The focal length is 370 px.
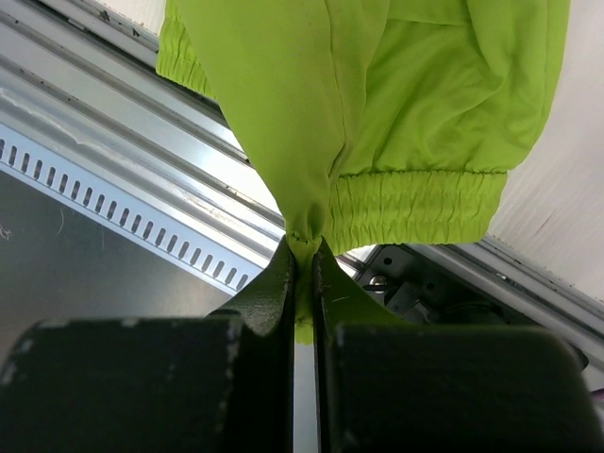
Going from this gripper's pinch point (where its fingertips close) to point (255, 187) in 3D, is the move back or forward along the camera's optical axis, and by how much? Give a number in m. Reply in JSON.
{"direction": "forward", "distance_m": 0.127}

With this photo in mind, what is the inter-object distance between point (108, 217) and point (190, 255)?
2.87 inches

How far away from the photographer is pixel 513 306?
0.285 m

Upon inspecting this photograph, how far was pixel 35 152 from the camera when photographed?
28.4cm

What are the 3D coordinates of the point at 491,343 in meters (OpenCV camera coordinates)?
(0.017, 0.010, 0.033)

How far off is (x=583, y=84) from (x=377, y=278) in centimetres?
18.7

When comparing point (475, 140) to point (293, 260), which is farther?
point (475, 140)

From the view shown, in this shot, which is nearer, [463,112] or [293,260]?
[293,260]

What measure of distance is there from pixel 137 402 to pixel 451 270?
0.283m

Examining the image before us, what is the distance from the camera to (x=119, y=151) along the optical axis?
0.277m

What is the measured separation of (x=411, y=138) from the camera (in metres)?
0.237

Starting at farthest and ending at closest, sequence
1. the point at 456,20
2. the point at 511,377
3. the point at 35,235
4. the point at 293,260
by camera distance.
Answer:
the point at 35,235
the point at 456,20
the point at 293,260
the point at 511,377

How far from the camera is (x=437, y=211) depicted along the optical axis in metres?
0.247

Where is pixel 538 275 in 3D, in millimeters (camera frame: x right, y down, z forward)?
(177, 35, 279)

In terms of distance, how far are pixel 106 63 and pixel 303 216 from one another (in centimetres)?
21.3

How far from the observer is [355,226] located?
0.250 meters

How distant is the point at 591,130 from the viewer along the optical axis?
0.241 meters

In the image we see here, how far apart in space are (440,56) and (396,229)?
11.2 centimetres

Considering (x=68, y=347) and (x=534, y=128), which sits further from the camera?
(x=534, y=128)

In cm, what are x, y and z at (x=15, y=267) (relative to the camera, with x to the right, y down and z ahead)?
(-26.3, 3.5, 33.0)

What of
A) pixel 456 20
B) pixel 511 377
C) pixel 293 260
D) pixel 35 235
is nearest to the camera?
pixel 511 377

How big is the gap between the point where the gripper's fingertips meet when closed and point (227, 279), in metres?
0.169

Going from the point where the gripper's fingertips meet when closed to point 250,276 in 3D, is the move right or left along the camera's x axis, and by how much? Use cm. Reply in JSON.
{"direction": "left", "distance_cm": 4.4}

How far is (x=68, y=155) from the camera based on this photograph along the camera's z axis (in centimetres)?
28.2

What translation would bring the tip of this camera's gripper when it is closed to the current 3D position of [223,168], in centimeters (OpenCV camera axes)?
(-6.1, -6.2, 12.5)

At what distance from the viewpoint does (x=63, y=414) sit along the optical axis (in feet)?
0.098
